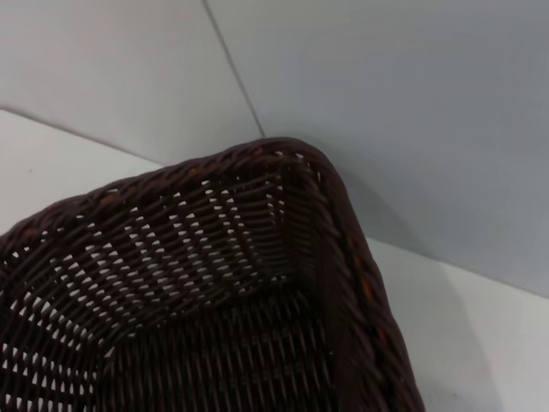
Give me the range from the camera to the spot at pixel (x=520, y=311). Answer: 30.7 cm
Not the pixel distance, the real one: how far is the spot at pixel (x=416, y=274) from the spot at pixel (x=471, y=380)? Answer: 7.4 cm
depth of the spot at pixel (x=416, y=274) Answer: 34.2 cm
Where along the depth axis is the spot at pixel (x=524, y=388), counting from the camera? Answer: 28.2 cm
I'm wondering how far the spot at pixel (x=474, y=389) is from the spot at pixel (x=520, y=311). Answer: 5.5 cm
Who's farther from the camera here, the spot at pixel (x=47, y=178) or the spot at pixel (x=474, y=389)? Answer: the spot at pixel (x=47, y=178)
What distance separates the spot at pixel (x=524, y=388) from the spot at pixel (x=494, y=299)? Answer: 5.4 cm
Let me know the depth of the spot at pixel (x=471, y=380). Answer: 29.2 cm
